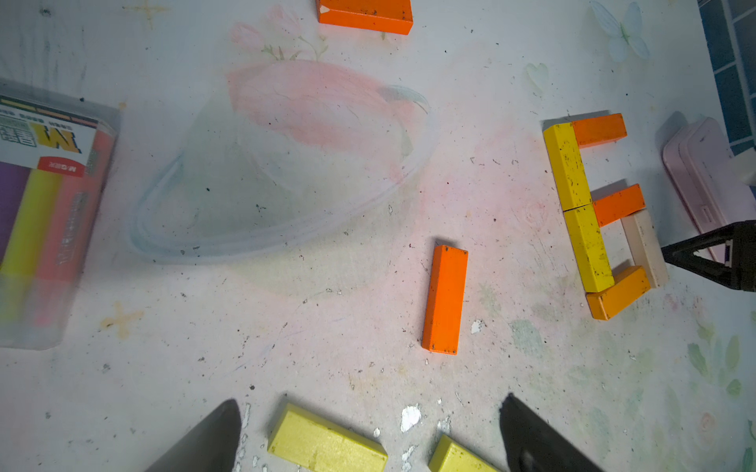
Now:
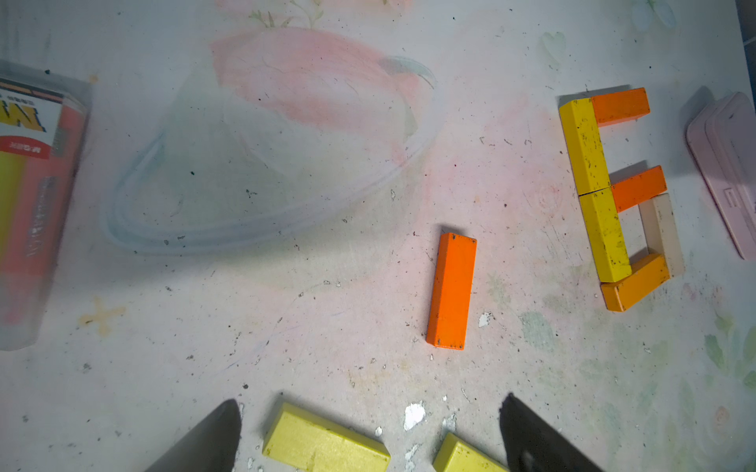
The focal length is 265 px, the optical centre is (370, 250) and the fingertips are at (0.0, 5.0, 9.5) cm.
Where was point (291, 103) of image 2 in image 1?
[298, 127]
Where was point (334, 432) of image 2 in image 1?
[334, 431]
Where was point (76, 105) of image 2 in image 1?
[107, 129]
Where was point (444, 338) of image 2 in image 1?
[438, 343]
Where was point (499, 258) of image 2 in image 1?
[490, 269]
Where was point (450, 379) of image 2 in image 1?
[444, 383]
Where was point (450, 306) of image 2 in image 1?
[443, 313]
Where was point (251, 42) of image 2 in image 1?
[263, 73]
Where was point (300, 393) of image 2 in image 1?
[303, 394]
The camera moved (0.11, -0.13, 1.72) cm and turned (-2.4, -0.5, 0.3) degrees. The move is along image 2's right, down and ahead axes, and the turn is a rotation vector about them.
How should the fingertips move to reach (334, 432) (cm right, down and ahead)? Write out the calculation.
Match in image 1: (334, 431)
Lens distortion: small
With the camera's turn undone = (334, 431) rotated by (2.4, 0.5, -0.3) degrees = (338, 415)
Parallax in y = 415 - 432 = -17 px
Pixels from centre = 415 - 250 = 165 px
Depth = (focal length * move down - pixels from centre * move ahead) / parallax = (265 * (-0.13) - 165 * 1.72) / (-17) = (-34.45 - 283.8) / (-17) = -318.25 / (-17) = 18.7 cm
Right of the camera: about -2.5 cm
Down from the camera: about 12.0 cm
Offset = (right, down, depth) - fingertips = (-2.5, 12.0, 18.7) - (0.0, 5.0, 9.5) = (-2.5, 7.0, 9.2) cm
Between the fingers? no
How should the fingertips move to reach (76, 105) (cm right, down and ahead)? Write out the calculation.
Match in image 1: (107, 129)
Lens distortion: small
With the camera's turn undone = (107, 129) rotated by (2.4, 0.5, -0.3) degrees = (106, 118)
Parallax in x = 106 - 76 = 30 px
Pixels from centre = 106 - 370 = -264 px
Depth = (focal length * move right - pixels from centre * move ahead) / parallax = (265 * 0.11 - (-264) * 1.72) / 30 = (29.15 - (-454.08)) / 30 = 483.23 / 30 = 16.1 cm
Right of the camera: about -17.8 cm
Down from the camera: about -8.3 cm
Offset = (right, down, depth) - fingertips = (-17.8, -8.3, 16.1) - (0.0, 5.0, 9.5) = (-17.8, -13.3, 6.6) cm
Between the fingers? no
